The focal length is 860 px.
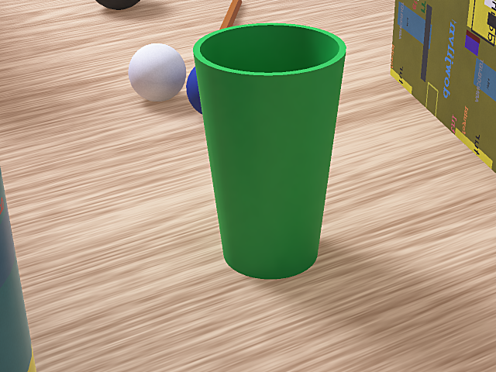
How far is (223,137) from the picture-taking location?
0.37m

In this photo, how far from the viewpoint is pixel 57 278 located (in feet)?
1.35

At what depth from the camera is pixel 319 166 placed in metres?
0.38

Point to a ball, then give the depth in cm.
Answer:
(156,72), 57.1 cm

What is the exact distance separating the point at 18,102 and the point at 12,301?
12.98 inches

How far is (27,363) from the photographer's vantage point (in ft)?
1.02

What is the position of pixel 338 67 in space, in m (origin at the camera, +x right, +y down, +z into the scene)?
(0.038, -0.050, 0.363)

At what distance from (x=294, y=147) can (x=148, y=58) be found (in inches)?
9.15

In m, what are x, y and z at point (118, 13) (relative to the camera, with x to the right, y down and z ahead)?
(-0.117, -0.156, 0.775)

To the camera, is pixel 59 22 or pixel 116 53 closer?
pixel 116 53

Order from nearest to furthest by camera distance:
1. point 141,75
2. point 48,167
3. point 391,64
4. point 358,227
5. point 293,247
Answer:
point 293,247
point 358,227
point 48,167
point 141,75
point 391,64

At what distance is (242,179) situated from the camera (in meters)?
0.38

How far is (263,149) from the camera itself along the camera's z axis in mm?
367

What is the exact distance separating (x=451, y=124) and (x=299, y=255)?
0.617 ft

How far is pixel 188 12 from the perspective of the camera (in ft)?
2.54

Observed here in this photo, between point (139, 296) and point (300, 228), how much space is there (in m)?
0.08

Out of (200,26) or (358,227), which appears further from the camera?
(200,26)

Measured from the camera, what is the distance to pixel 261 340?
368mm
